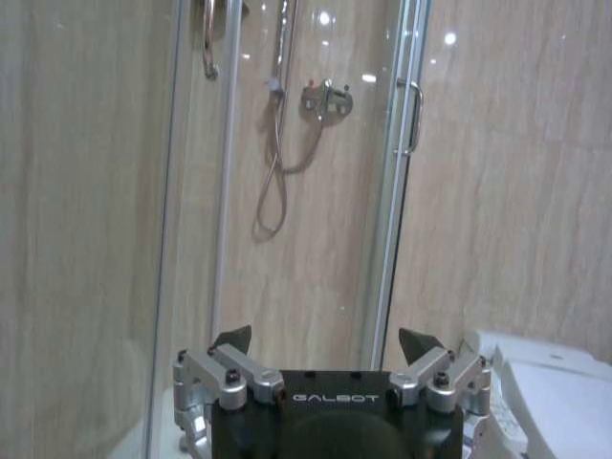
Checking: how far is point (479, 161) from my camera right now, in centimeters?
approx. 123.0 centimeters
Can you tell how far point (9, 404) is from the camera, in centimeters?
approx. 55.0 centimeters
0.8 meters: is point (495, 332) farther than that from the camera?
yes
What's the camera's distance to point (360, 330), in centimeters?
approx. 123.9 centimeters
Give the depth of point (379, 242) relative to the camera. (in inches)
approx. 37.0 inches
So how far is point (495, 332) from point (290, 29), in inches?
approx. 48.3 inches
